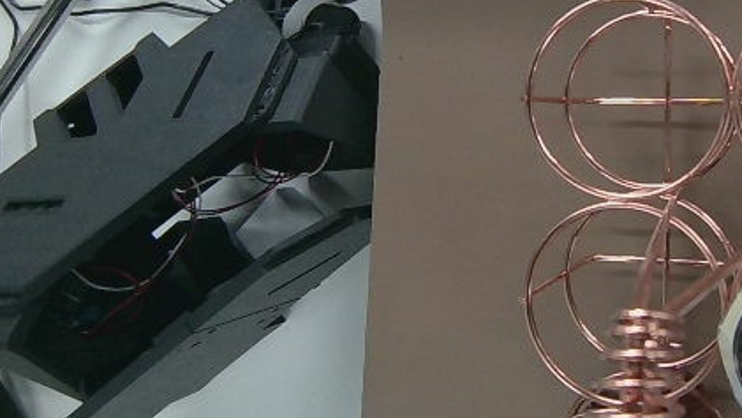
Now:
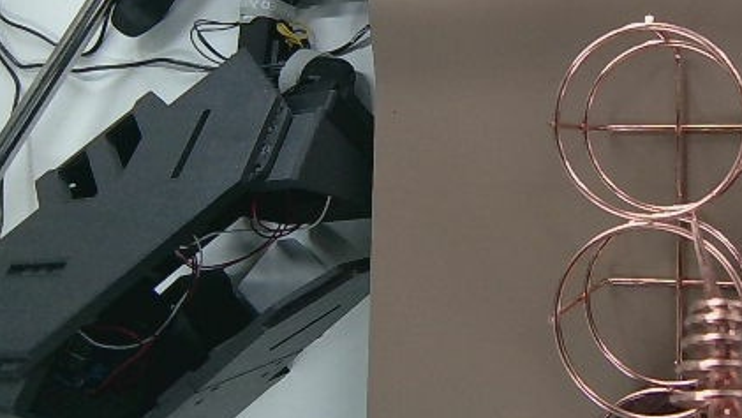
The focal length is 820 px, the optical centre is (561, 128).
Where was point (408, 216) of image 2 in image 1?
[411, 164]
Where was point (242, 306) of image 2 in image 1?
[239, 252]
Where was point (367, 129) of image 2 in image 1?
[371, 77]
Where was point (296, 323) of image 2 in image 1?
[295, 268]
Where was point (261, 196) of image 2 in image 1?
[263, 140]
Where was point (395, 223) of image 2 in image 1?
[398, 170]
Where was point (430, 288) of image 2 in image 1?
[432, 237]
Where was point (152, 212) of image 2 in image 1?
[152, 151]
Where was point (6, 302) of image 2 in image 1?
[2, 237]
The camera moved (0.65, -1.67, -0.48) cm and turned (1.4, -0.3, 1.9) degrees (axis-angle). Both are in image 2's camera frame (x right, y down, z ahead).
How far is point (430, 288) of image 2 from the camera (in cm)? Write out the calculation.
Same point in image 1: (432, 237)
Lens distortion: small
With the camera's turn undone = (432, 237) rotated by (-1.4, 0.3, -1.9) degrees = (440, 262)
Shift in y = 262 − 288 = -26 px
Pixels from centre = 262 − 128 = 134 px
Depth = (focal length × move down − pixels from centre × move ahead) / shift = (820 × (-1.67) − 134 × (-0.48)) / (-26) = (-1369.4 − (-64.32)) / (-26) = -1305.08 / (-26) = 50.2 cm
